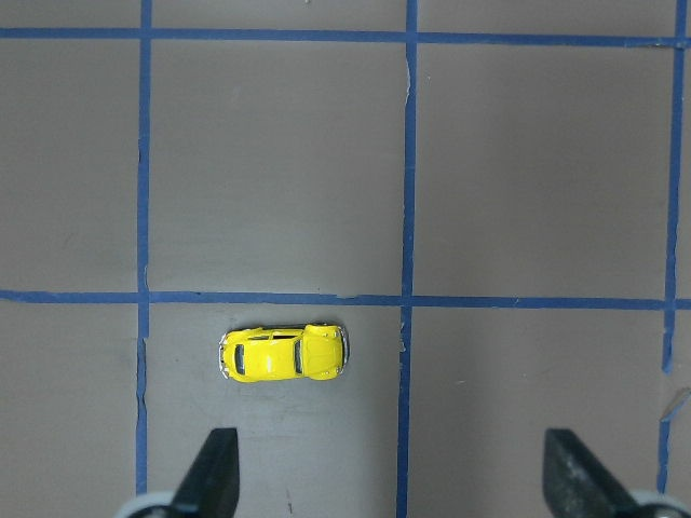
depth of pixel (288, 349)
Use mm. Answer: 426
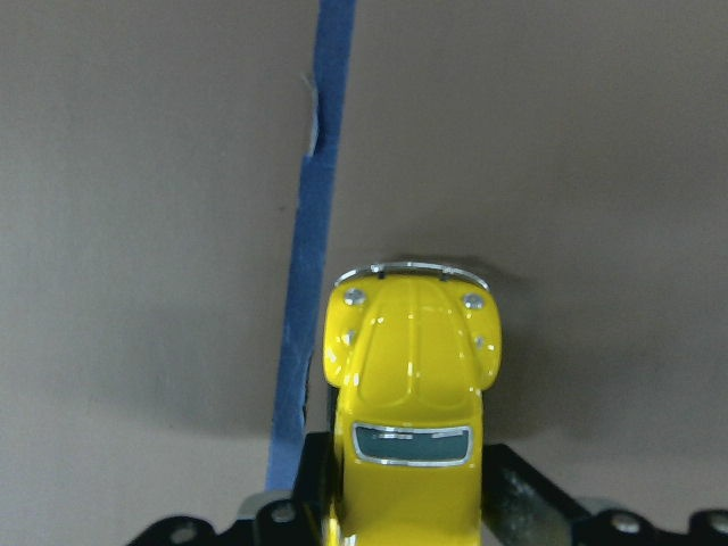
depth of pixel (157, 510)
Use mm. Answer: 171
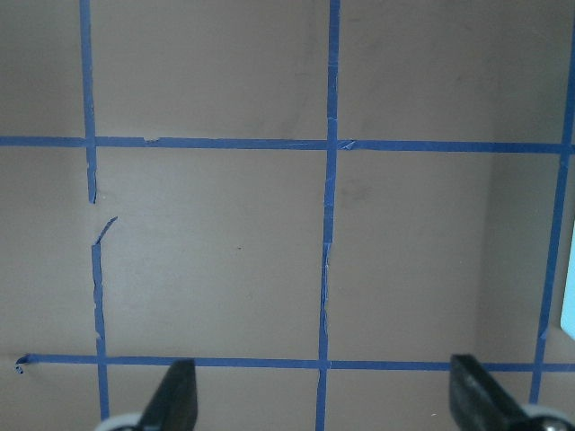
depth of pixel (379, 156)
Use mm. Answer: 424
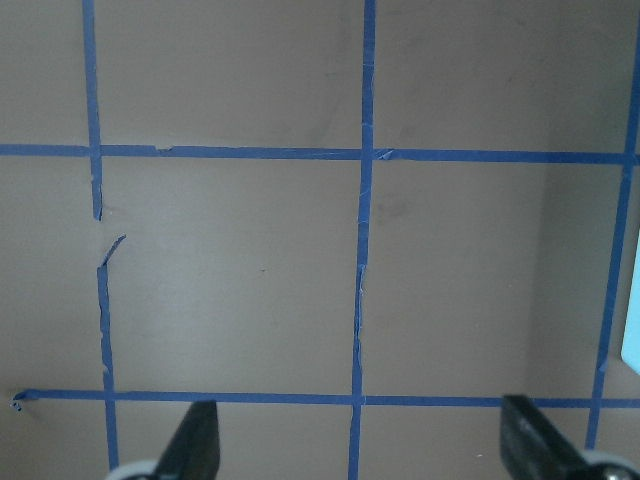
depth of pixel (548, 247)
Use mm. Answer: 434
